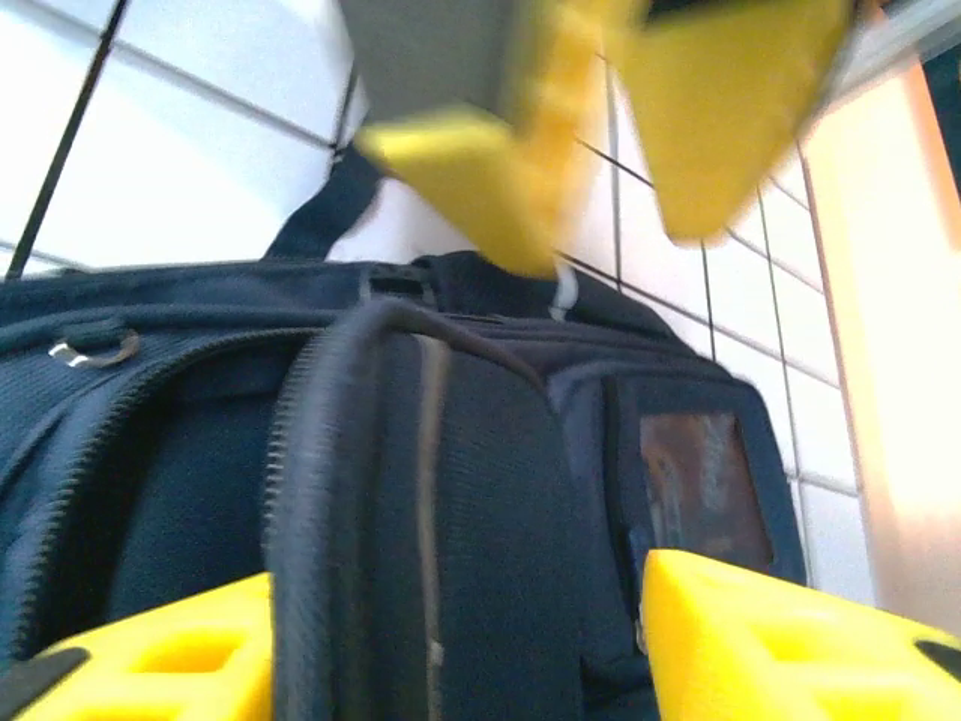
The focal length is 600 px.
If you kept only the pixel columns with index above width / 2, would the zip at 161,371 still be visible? no
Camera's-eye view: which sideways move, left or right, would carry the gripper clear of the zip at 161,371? right
